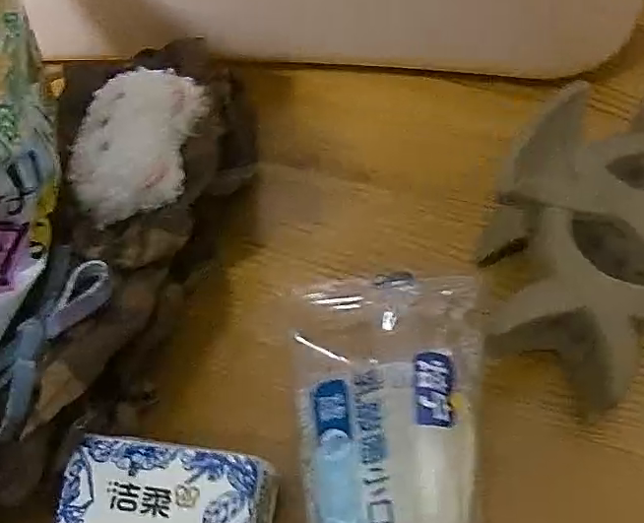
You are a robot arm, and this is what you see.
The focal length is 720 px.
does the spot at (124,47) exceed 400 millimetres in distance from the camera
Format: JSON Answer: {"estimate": false}
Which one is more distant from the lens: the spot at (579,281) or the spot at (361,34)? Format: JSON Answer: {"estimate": "spot at (361,34)"}
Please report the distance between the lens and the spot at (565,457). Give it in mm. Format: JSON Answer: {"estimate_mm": 150}
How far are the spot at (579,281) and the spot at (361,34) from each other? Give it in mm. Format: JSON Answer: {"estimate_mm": 87}
